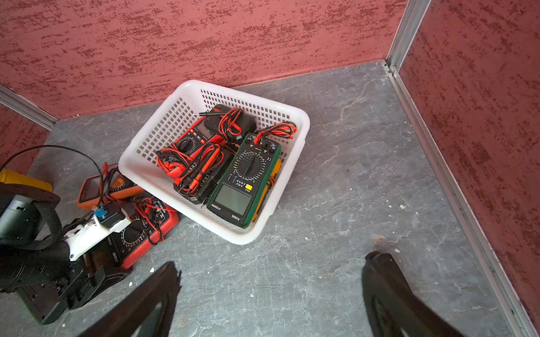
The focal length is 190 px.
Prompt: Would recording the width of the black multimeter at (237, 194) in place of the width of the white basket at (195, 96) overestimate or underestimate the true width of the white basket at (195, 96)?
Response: underestimate

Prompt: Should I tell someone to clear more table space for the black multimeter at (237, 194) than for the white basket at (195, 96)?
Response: no

